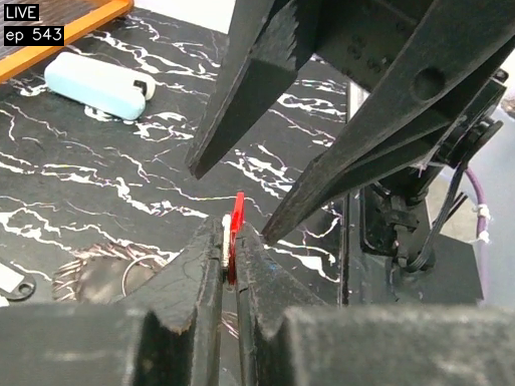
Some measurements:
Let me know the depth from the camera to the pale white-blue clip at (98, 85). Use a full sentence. The distance from the camera to the pale white-blue clip at (98, 85) is 0.431 metres.
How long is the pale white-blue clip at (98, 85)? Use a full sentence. Along its longest axis, the pale white-blue clip at (98, 85) measures 0.106 metres.
